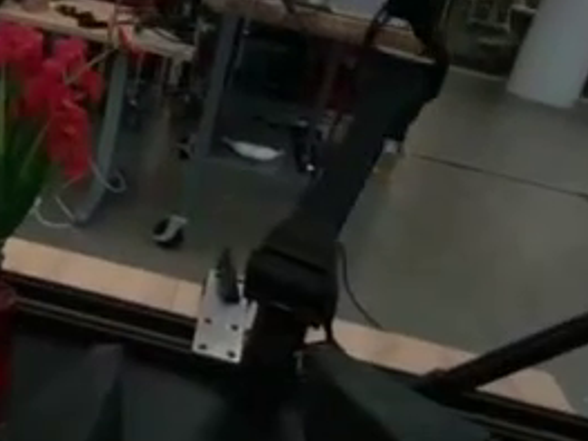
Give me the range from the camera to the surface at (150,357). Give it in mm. 732
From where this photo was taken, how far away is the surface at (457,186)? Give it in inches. 177.8
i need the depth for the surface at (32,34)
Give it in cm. 52.4
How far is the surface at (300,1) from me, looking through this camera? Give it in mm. 2527
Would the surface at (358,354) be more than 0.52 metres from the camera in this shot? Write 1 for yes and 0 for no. 1
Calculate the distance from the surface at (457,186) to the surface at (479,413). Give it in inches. 150.3
